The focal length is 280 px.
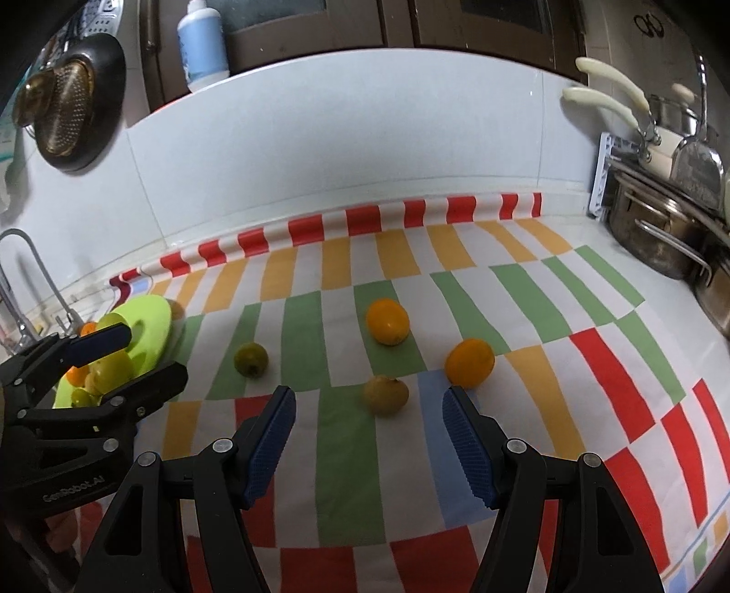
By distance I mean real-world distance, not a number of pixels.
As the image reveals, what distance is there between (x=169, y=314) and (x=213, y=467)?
263 millimetres

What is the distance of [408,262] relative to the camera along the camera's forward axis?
0.996 ft

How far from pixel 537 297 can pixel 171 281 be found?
0.479 m

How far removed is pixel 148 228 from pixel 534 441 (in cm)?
51.8

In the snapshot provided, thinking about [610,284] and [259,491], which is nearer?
[259,491]

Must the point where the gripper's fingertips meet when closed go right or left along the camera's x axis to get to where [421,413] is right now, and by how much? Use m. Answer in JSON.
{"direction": "right", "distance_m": 0.033}

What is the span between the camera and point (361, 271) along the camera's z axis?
30.0 cm

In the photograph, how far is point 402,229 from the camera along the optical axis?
362mm

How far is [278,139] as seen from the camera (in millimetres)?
283

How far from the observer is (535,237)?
32.1cm

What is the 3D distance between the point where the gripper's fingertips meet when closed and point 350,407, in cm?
6.0

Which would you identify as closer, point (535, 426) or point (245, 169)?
point (535, 426)

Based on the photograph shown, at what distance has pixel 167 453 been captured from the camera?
155mm

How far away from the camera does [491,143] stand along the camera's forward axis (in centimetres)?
31.3

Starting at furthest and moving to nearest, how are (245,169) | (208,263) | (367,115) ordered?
1. (208,263)
2. (245,169)
3. (367,115)

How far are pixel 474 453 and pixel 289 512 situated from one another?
118 millimetres

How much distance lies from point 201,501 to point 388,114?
1.237ft

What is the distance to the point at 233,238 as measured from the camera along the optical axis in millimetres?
333

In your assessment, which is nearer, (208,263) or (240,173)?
(240,173)

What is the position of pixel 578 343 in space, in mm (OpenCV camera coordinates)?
(180, 25, 192)

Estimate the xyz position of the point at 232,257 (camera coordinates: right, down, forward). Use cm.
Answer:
(-19.3, -7.9, 35.6)

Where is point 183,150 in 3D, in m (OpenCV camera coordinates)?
(-0.241, -0.213, 0.259)

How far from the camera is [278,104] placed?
252mm

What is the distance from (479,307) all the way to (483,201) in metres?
0.195

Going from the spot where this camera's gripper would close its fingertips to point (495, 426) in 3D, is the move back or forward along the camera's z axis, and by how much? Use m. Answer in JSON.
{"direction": "back", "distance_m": 0.046}

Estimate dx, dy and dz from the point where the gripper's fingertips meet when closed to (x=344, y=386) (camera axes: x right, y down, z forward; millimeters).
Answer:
(-19, 15, 66)

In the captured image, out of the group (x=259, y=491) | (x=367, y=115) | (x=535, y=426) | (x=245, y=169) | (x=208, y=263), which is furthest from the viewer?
(x=208, y=263)
